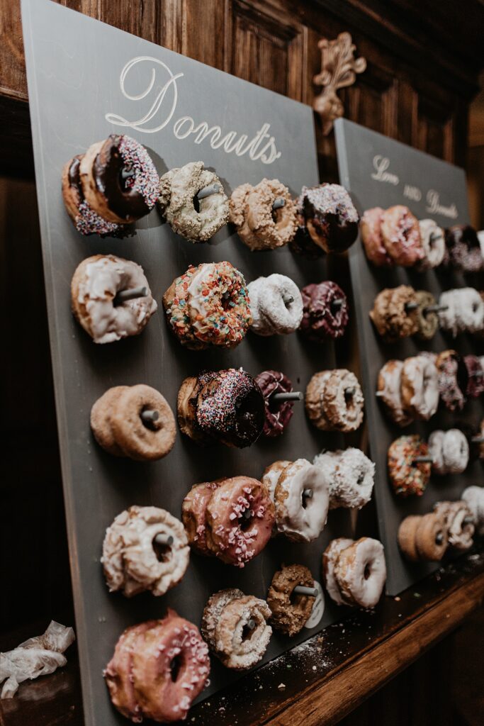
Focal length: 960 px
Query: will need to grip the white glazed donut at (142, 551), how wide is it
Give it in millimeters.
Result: 89mm
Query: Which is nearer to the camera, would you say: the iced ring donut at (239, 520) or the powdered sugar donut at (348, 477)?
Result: the iced ring donut
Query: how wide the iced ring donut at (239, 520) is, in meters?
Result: 0.094m
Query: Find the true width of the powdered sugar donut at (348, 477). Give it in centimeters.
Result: 7.6cm
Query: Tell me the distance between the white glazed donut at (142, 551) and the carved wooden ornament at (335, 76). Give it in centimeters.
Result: 75.2cm
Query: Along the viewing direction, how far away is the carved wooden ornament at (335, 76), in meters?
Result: 1.345m
